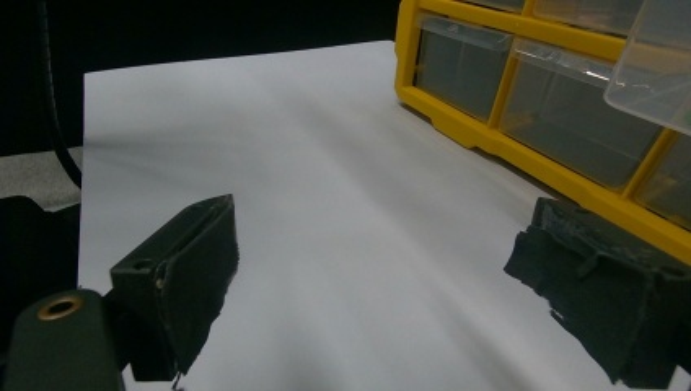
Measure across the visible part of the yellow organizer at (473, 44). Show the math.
True span ≈ 11.2 cm
Edges: (524, 172), (598, 32)
Span in pixels = √((598 - 524)² + (172 - 32)²) = 158 px
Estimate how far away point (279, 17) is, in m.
0.981
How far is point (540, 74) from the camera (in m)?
0.275
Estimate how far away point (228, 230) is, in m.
0.091
